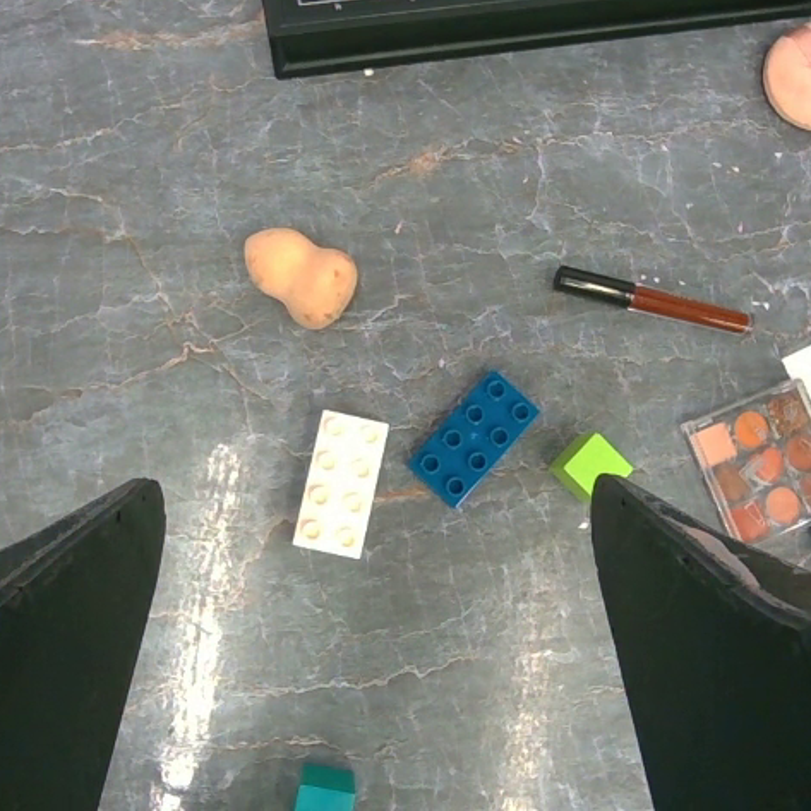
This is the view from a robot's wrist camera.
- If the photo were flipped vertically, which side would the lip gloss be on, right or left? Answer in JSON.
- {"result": "right"}
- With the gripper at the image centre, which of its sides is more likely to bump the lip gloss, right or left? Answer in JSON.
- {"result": "right"}
